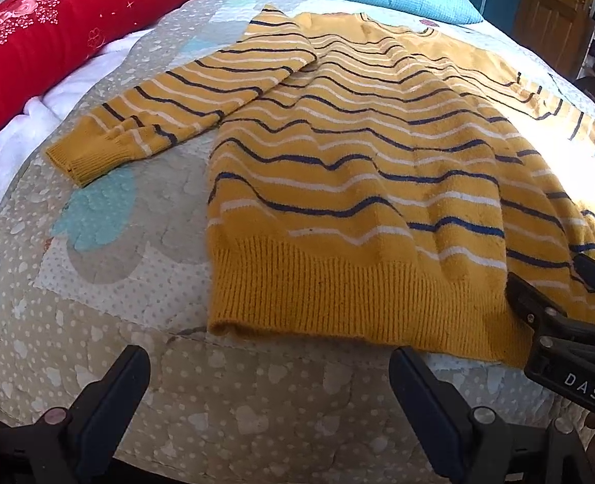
range to the yellow striped sweater @ 366,182 = 0.180 m
range to the spot at pixel 499,143 = 0.210 m
range to the spot at pixel 152,409 = 0.137 m
range to the spot at pixel 80,307 = 0.140 m
range to the spot at pixel 321,362 = 0.140 m
